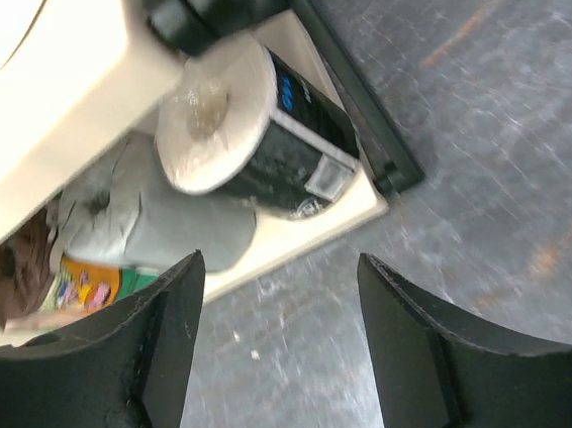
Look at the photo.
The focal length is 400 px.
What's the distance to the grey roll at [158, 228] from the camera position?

251 mm, roughly.

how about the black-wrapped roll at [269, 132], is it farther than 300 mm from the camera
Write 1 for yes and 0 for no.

0

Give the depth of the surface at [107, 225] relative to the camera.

It's about 257 mm away.

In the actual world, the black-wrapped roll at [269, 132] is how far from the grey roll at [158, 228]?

Somewhere around 98 mm.

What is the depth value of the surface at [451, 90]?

Maybe 291 mm.

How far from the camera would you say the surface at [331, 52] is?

Maybe 241 mm.

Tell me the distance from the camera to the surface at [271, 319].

Around 338 mm.

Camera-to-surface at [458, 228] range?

I'd say 271 mm.

